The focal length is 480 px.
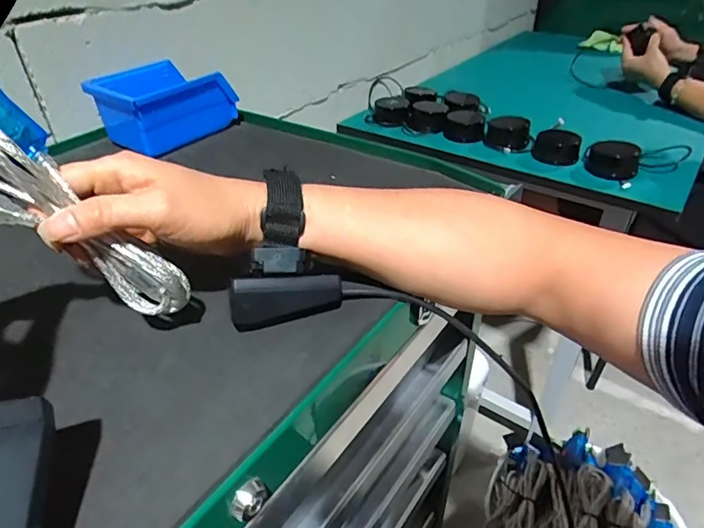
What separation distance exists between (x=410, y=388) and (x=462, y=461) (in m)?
0.852

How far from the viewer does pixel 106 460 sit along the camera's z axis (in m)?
0.239

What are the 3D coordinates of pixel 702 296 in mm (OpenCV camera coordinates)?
(185, 17, 261)

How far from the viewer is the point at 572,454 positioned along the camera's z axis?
76.5cm

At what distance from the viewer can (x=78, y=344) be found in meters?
0.309

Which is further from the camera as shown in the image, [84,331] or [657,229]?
[657,229]

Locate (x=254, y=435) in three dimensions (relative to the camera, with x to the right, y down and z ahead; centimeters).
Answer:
(-5.0, 8.8, 24.8)

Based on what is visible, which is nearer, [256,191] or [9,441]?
[9,441]

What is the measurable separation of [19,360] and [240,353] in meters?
0.142

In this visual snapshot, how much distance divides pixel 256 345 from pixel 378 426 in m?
0.171

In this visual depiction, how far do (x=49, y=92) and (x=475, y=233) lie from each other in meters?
0.520

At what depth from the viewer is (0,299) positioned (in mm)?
350

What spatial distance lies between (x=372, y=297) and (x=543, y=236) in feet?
0.392

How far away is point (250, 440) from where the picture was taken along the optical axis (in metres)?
0.245

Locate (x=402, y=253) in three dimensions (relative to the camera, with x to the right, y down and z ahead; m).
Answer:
(0.032, -0.007, 0.308)

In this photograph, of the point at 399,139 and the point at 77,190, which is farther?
the point at 399,139

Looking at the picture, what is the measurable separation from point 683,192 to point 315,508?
651 millimetres

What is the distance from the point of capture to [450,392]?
0.579 metres

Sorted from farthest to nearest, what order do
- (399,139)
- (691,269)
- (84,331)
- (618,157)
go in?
(399,139) > (618,157) > (84,331) > (691,269)

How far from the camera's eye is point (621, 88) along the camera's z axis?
1057 millimetres

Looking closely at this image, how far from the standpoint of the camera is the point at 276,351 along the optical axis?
290mm

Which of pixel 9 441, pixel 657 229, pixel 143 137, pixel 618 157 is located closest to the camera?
pixel 9 441

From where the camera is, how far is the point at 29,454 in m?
0.192
